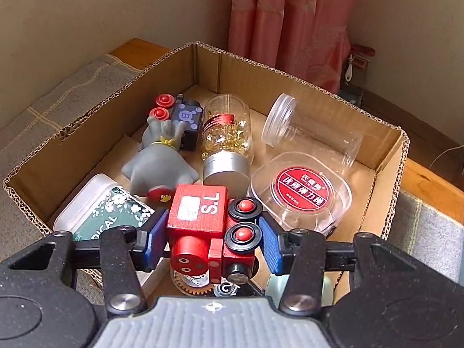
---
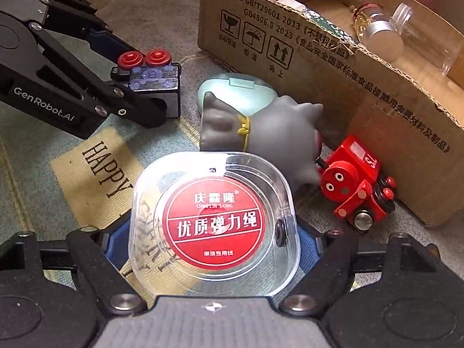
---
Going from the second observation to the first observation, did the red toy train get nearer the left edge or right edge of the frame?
left edge
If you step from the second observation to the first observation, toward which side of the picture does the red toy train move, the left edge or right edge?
left edge
